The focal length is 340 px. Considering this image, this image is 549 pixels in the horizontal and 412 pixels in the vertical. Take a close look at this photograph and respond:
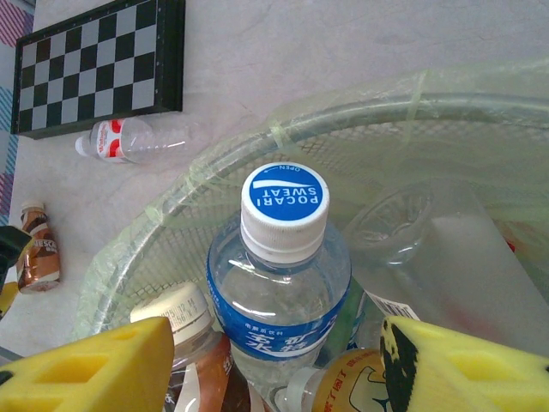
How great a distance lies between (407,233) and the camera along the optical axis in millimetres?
144

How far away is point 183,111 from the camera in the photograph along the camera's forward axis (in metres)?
0.496

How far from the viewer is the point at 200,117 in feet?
1.583

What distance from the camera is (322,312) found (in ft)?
0.429

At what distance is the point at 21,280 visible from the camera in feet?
1.758

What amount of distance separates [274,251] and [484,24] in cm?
37.2

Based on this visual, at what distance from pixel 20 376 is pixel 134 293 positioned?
0.086m

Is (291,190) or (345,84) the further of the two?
(345,84)

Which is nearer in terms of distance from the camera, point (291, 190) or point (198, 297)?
point (291, 190)

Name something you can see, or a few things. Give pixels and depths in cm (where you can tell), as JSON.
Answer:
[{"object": "clear Pocari Sweat bottle", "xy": [279, 293]}, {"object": "cream cap", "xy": [180, 318], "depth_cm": 13.9}, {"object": "red-white label", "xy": [111, 140], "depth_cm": 46.5}, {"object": "checkerboard", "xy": [94, 69], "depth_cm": 52.3}, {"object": "orange bottle", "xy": [343, 391], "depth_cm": 15.1}]

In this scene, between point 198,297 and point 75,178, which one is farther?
point 75,178

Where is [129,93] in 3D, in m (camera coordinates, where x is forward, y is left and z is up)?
(0.487, 0.204, 0.164)

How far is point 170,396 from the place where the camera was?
0.137 m

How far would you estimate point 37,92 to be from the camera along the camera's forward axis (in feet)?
1.908

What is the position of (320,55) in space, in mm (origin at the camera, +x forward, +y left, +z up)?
(413, -61, 187)

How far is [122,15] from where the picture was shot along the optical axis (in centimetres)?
50.5

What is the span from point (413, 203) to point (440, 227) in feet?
0.055

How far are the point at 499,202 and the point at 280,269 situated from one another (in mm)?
94
